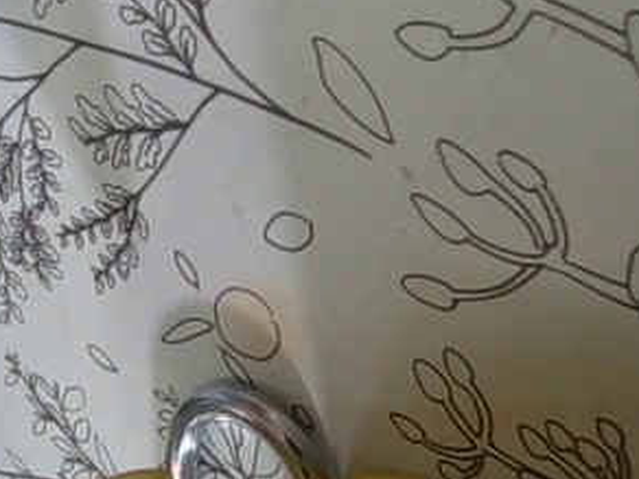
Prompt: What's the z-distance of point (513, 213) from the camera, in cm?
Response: 7.3

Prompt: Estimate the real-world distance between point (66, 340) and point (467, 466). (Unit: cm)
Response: 5.8

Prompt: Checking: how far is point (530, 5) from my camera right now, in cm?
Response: 6.6

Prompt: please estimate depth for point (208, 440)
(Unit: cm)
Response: 10.6

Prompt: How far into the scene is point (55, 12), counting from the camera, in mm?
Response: 95

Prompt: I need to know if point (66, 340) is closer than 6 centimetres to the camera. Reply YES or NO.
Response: NO

